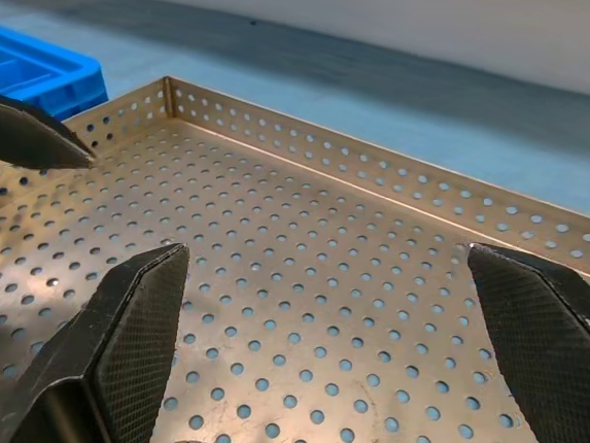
Is point 115,180 farther from the camera than point 413,402, or is it the other way around?
=> Point 115,180
Estimate how far from the lens point 291,169 is. (in metres)
=> About 0.312 m
How long would a straight line from point 50,65 to point 413,402 be? (in metres)
=> About 0.369 m
Work out how far point 463,364 is from the camera's viewpoint. (in metres)
=> About 0.203 m
Does point 434,237 or point 505,271 sit farther from the camera?
=> Point 434,237
From where this photo was taken, how far away is point 50,65? (in metres)
=> About 0.333 m
